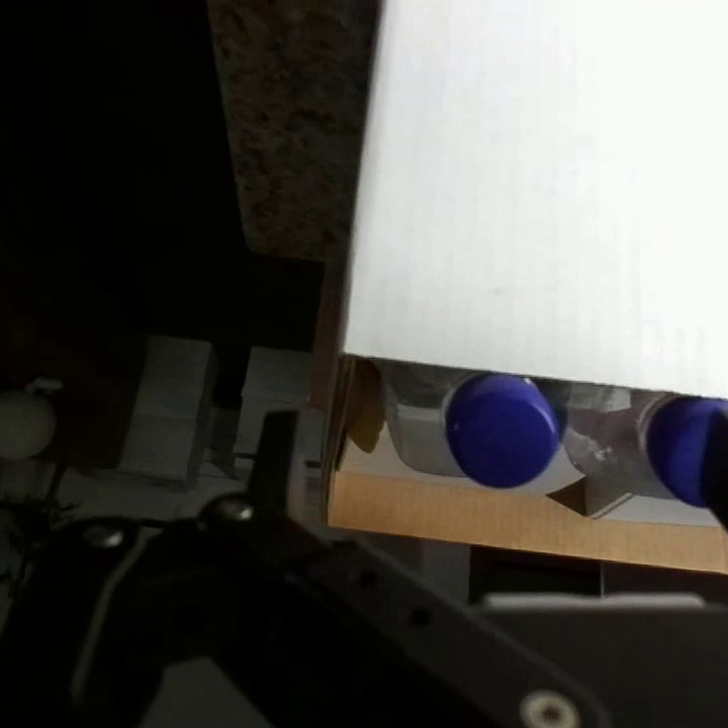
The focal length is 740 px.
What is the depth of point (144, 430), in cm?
321.8
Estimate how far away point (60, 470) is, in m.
3.427
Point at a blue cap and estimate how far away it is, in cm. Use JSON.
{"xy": [502, 423], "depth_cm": 20.6}
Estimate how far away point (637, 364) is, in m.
0.219
